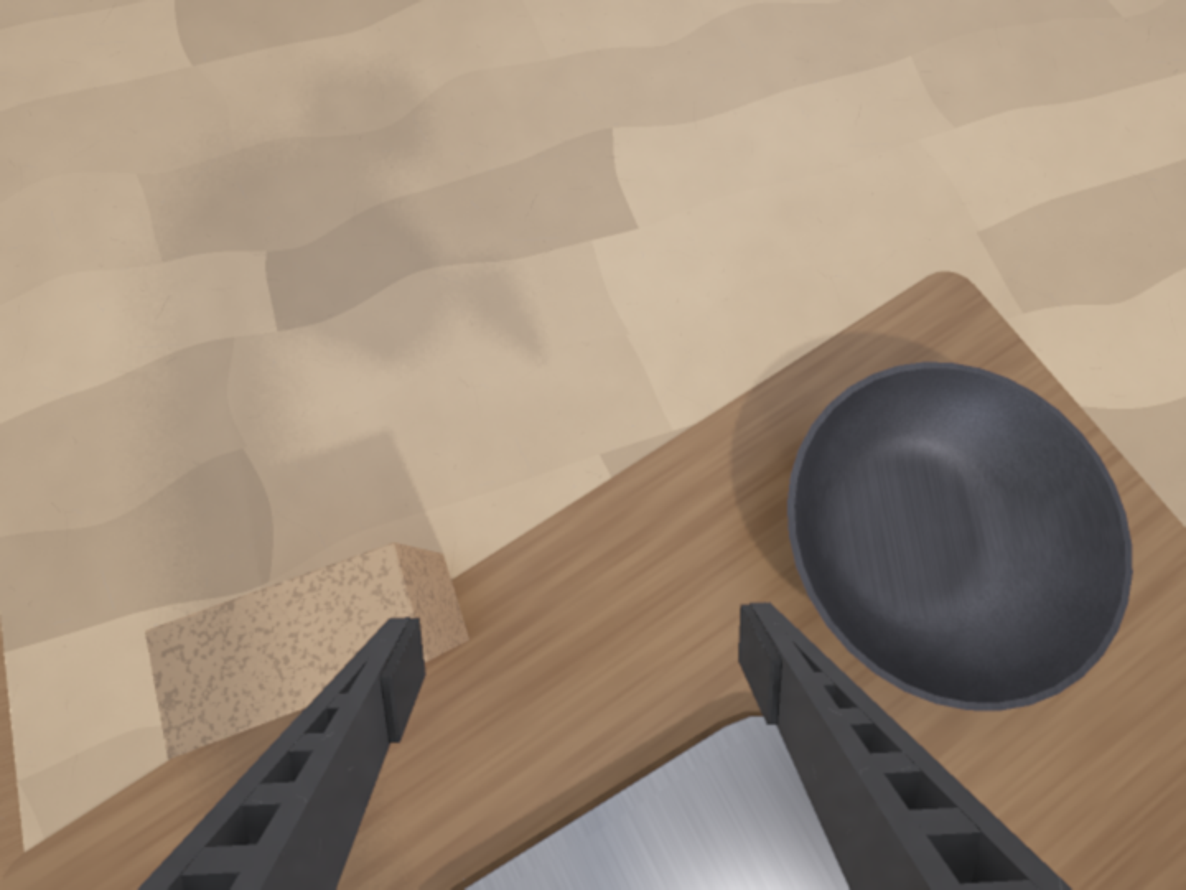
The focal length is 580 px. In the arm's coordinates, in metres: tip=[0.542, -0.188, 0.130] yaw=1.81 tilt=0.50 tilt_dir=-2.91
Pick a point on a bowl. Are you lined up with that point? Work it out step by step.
Bowl: pixel (959, 536)
Where the gripper would land: (580, 607)
Gap right in the image ≈ 0.182 m
Gap up in the image ≈ 0.025 m
Image right, in the arm's axes = (cos(yaw), sin(yaw)) = (cos(1.81), sin(1.81)) = (-0.237, 0.972)
Image up, in the arm's axes = (-sin(yaw), cos(yaw)) = (-0.972, -0.237)
Move = gap right × image right + gap up × image up = 0.182 × (-0.237, 0.972) + 0.025 × (-0.972, -0.237) = (-0.067, 0.171) m
Goal = tip + move = (0.542, -0.188) + (-0.067, 0.171) = (0.475, -0.017) m
Distance to move = √((-0.067)² + 0.171²) = 0.184 m
Lined up (within 0.02 m)? 0.184 ≥ 0.02, so no
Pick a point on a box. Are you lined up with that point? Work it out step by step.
Box: pixel (292, 641)
Where the gripper would land: (580, 607)
Gap right in the image ≈ -0.095 m
Gap up in the image ≈ -0.004 m
Image right, in the arm's axes = (cos(yaw), sin(yaw)) = (cos(1.81), sin(1.81)) = (-0.237, 0.972)
Image up, in the arm's axes = (-sin(yaw), cos(yaw)) = (-0.972, -0.237)
Move = gap right × image right + gap up × image up = -0.095 × (-0.237, 0.972) + (-0.004) × (-0.972, -0.237) = (0.026, -0.091) m
Goal = tip + move = (0.542, -0.188) + (0.026, -0.091) = (0.568, -0.279) m
Distance to move = √(0.026² + (-0.091)²) = 0.095 m
Lined up (within 0.02 m)? 0.095 ≥ 0.02, so no
